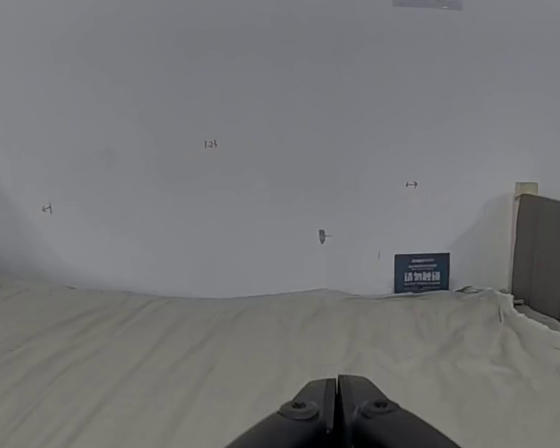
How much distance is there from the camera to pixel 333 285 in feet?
4.060

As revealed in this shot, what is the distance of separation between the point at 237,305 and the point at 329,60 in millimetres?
761

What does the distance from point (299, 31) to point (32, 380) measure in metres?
1.129

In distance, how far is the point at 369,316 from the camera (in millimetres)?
995

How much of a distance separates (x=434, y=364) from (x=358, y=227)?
55.5cm

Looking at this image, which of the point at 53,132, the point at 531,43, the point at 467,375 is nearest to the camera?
the point at 467,375

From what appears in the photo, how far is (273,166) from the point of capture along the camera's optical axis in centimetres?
120.3

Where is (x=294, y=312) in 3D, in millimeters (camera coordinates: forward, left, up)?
(1067, -35, -235)

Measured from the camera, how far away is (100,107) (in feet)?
4.069

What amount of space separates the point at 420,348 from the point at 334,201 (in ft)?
1.776

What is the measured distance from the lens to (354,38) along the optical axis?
1111 millimetres

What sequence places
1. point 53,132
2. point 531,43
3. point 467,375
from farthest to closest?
point 53,132 > point 531,43 > point 467,375

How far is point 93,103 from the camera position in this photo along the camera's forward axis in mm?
1241

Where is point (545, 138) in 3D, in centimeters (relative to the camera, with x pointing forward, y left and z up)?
(108.0, -83.8, 27.0)

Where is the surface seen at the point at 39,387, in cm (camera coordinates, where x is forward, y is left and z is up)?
(66.4, 47.1, -31.0)

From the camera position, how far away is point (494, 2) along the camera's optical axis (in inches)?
40.57

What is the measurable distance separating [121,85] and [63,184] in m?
0.397

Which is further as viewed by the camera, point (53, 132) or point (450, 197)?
point (53, 132)

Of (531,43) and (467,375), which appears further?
(531,43)

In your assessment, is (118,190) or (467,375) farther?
(118,190)

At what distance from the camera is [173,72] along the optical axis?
119.3cm

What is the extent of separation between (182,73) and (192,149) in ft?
0.793

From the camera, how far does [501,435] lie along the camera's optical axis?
1.573ft
